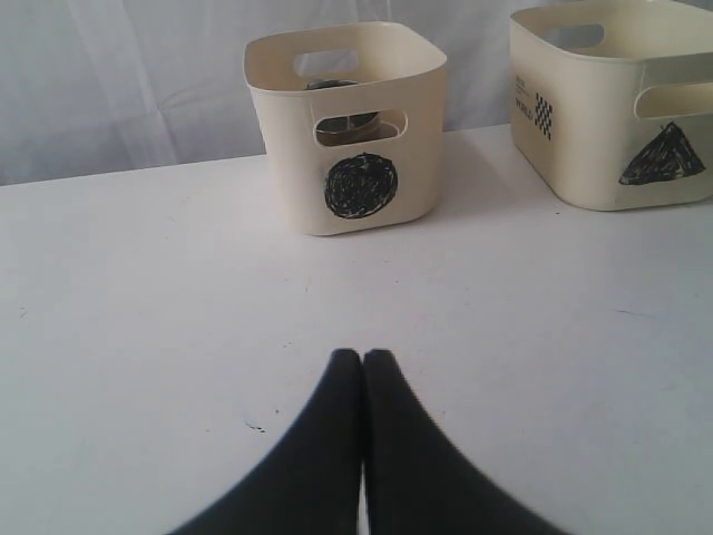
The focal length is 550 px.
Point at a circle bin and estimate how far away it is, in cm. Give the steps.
Location: (342, 183)
Edge pixels: (264, 140), (443, 115)
Apparent size = √((443 − 264)² + (140 − 115)²) = 181 px
Physical size ≈ 15.8 cm
Distance from the camera = focal length × physical size ÷ apparent size = 550 × 15.8 ÷ 181 = 48.0 cm
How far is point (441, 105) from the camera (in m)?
0.48
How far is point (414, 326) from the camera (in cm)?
40.6
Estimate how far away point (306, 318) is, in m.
0.42
